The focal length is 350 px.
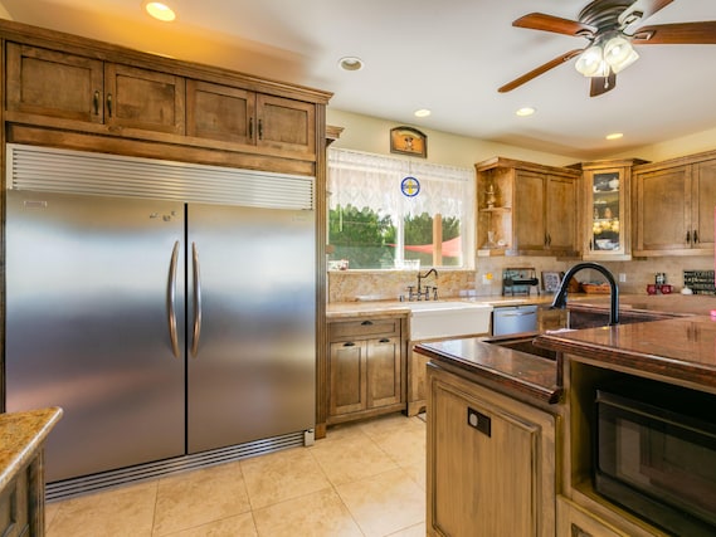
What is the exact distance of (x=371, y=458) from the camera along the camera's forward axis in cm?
231

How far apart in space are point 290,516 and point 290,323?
1061 mm

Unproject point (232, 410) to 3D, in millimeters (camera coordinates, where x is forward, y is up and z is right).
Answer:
(2220, -898, -793)

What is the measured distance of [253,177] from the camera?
2286 mm

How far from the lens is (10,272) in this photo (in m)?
1.77

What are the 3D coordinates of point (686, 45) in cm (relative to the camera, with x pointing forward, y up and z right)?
(222, 142, 210)

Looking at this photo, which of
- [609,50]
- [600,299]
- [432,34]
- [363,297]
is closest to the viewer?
[609,50]

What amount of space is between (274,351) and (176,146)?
4.62 ft

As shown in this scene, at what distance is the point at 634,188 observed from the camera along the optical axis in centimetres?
399

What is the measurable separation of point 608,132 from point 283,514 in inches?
180

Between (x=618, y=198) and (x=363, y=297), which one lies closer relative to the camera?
(x=363, y=297)

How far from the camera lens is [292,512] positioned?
181 centimetres

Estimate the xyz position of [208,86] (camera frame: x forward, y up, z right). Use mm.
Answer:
(2189, 1134, -930)

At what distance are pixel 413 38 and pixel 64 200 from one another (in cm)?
218

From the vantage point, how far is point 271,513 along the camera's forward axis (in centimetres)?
180

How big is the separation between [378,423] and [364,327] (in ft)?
2.61

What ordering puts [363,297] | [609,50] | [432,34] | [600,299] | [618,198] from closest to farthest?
[609,50]
[432,34]
[600,299]
[363,297]
[618,198]

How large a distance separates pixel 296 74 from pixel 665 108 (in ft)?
10.7

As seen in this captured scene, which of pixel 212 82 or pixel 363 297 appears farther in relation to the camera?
pixel 363 297

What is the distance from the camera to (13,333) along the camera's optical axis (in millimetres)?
1779

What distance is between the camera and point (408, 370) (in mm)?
2871

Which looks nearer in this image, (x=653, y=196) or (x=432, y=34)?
(x=432, y=34)

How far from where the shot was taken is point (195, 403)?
2132mm
